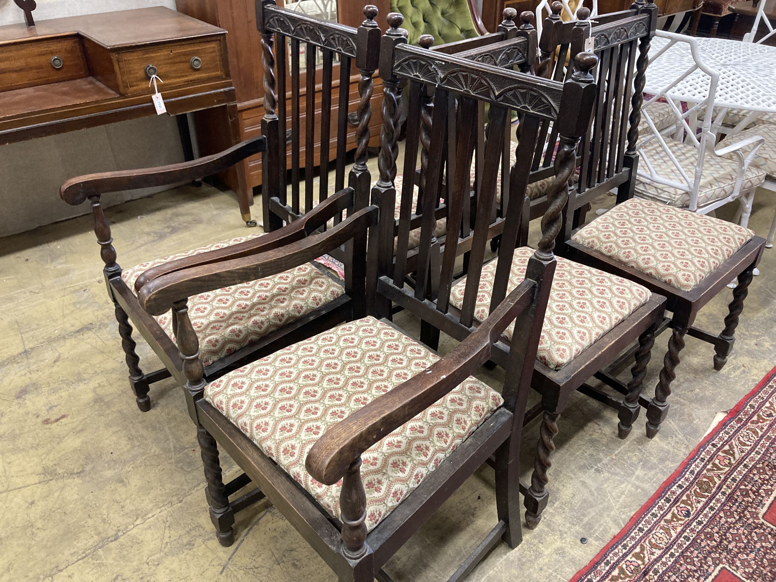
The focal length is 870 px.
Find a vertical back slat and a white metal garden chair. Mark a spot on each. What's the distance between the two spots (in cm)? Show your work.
Vertical back slat: at (483, 210), depth ≈ 167.0 cm
White metal garden chair: at (694, 149), depth ≈ 277.4 cm
Offset across the image ≈ 84.7 cm
Depth offset = 277.4 − 167.0 = 110.4 cm
Straight-line distance = √(offset across the image² + depth offset²) = √(84.7² + 110.4²) = 139.1 cm
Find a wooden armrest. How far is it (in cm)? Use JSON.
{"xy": [249, 266], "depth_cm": 172.6}
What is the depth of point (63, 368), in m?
2.47
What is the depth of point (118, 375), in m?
2.44
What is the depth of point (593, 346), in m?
1.87
